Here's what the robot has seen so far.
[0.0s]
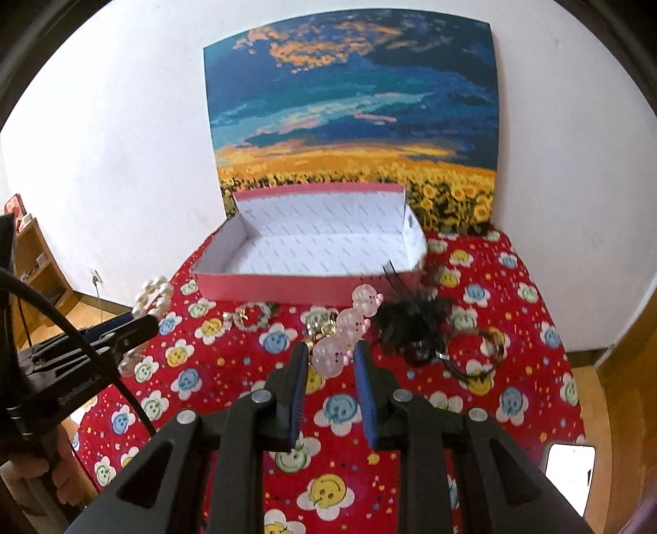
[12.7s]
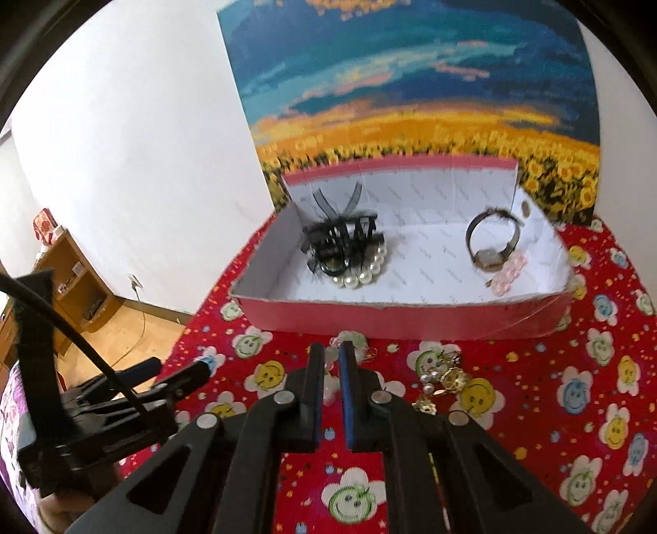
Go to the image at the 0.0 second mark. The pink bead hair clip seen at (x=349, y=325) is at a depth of 130 mm.
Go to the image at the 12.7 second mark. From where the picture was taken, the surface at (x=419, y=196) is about 262 mm away.
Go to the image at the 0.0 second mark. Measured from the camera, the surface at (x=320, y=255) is 359 mm away.
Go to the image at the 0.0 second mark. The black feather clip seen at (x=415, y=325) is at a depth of 215 mm.
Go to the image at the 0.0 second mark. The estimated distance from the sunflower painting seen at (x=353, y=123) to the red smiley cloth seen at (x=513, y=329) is 355 mm.
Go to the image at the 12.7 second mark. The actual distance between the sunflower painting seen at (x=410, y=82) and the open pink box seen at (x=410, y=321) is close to 258 mm.
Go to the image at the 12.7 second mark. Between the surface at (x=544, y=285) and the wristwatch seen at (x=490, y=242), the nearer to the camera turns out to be the surface at (x=544, y=285).
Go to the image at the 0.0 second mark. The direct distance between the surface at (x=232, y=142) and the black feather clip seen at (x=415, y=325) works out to 413 mm.
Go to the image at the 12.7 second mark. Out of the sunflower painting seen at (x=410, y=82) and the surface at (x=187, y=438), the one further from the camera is the sunflower painting seen at (x=410, y=82).
